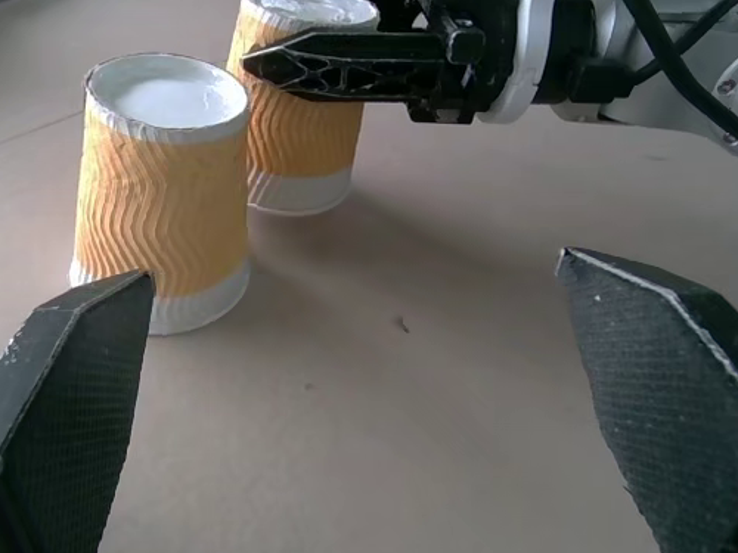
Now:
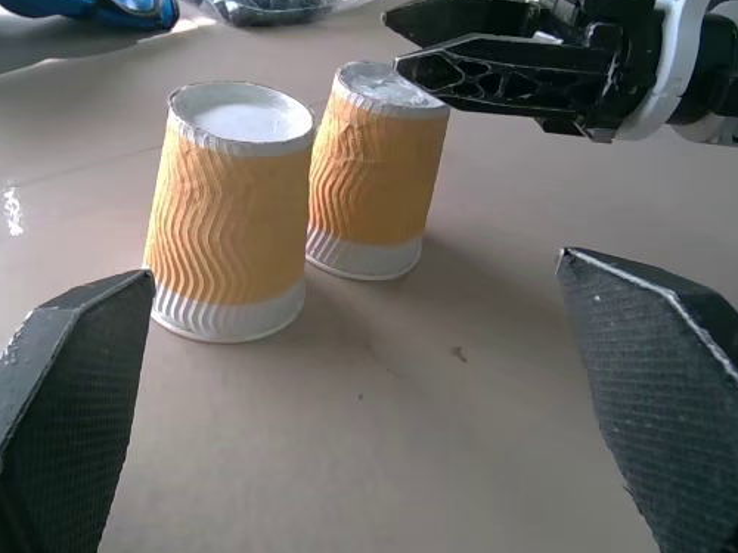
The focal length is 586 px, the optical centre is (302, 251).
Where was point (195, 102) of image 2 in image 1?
[112, 82]
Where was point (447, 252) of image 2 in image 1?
[384, 212]
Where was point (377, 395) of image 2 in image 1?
[337, 375]
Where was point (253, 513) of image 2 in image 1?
[233, 522]
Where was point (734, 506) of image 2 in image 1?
on the gripper
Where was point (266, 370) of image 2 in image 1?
[222, 364]
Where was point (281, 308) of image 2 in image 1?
[228, 295]
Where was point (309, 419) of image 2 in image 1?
[274, 411]
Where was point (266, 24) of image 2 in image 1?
out of view
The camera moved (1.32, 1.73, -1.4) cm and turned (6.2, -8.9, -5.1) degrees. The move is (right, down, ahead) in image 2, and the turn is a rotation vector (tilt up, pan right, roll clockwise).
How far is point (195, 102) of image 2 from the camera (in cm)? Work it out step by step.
Match in image 1: (112, 82)
Lens distortion: small
Without the rotation = (112, 82) rotated by (-6.2, 8.9, 5.1) degrees = (224, 142)
Disparity in y = 142 - 102 = 40 px
Pixels from centre = 142 - 251 = -109 px
Depth = (focal length * move down - pixels from centre * move ahead) / disparity = (586 * 1.73 - (-109) * (-1.4)) / 40 = (1013.78 - 152.6) / 40 = 861.18 / 40 = 21.5 cm
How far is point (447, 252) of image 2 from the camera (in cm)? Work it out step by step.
Match in image 1: (384, 212)
Lens distortion: small
Without the rotation = (384, 212) rotated by (-6.2, 8.9, 5.1) degrees = (480, 287)
Disparity in y = 287 - 252 = 35 px
Pixels from centre = 287 - 251 = 36 px
Depth = (focal length * move down - pixels from centre * move ahead) / disparity = (586 * 1.73 - 36 * (-1.4)) / 35 = (1013.78 - (-50.4)) / 35 = 1064.18 / 35 = 30.4 cm
